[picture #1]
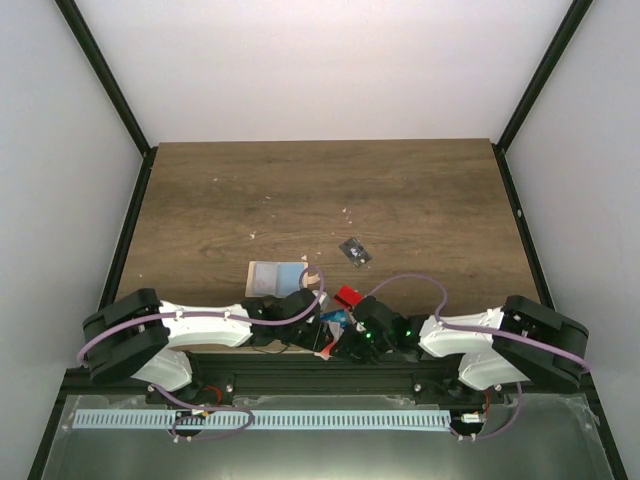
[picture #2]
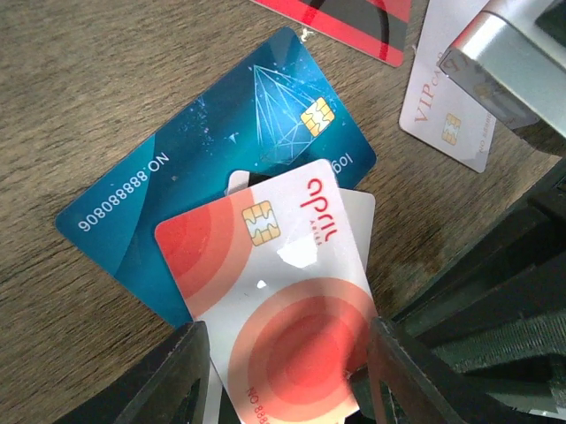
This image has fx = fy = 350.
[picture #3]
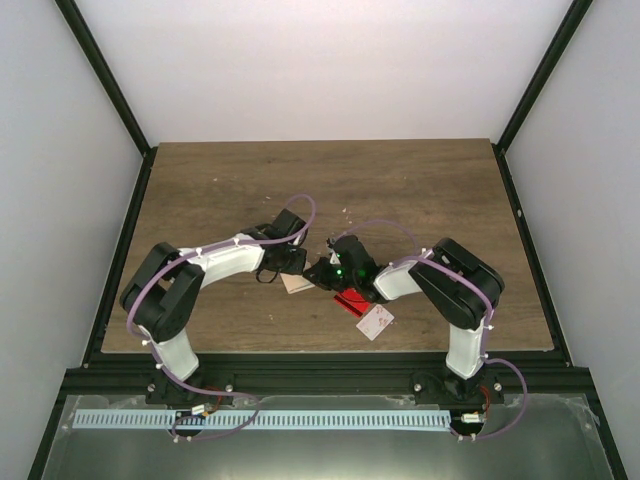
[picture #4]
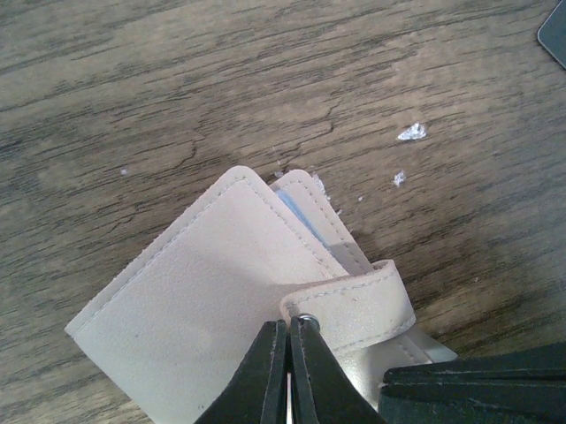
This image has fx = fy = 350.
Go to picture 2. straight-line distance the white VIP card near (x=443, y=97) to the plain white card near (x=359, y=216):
0.062 metres
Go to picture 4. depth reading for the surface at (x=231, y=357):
0.099 metres
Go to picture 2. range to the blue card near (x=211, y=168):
0.096 metres
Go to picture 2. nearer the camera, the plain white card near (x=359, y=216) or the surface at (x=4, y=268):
the surface at (x=4, y=268)
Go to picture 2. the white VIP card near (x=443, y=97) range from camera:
0.137 metres
